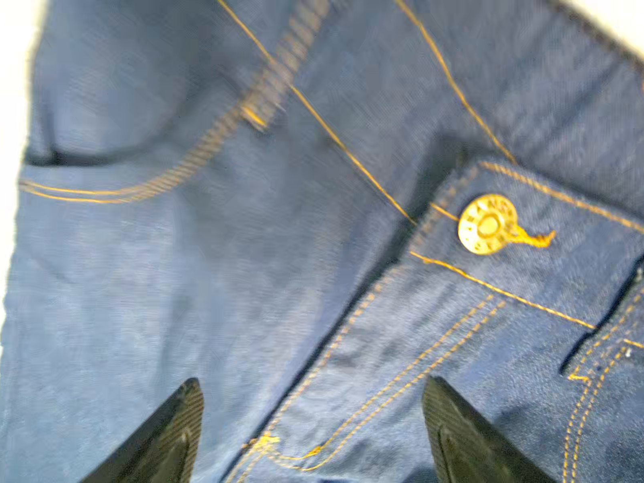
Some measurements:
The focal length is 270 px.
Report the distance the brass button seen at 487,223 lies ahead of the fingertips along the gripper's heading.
0.035 metres.
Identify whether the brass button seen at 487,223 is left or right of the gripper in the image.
Right.
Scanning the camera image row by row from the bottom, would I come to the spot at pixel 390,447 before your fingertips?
Yes.
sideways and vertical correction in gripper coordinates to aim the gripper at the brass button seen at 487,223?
Right 0.070 metres, up 0.046 metres.
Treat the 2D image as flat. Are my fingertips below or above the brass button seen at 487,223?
Below.
